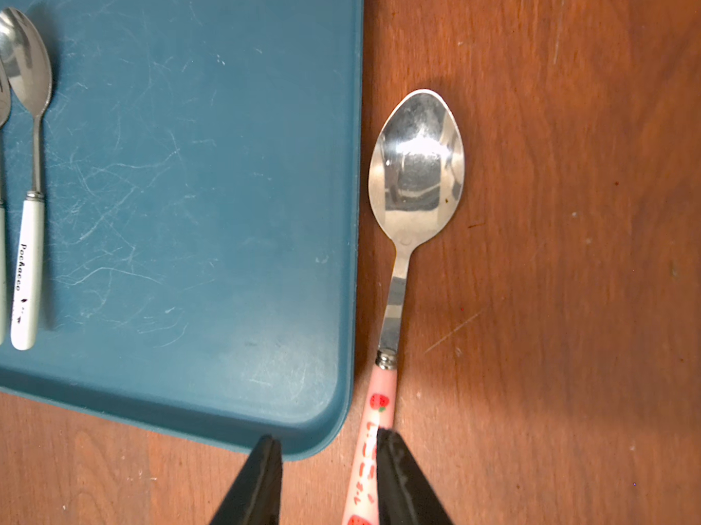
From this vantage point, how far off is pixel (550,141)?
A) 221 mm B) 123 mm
B
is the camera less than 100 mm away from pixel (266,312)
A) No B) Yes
A
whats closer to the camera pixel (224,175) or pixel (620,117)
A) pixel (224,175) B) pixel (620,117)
B
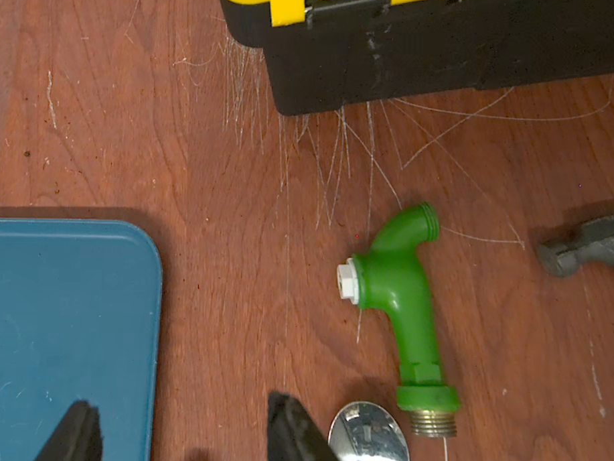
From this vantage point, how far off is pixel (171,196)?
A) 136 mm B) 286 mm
B
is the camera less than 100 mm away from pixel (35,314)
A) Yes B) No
B
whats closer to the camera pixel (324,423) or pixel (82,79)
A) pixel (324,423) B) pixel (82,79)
A
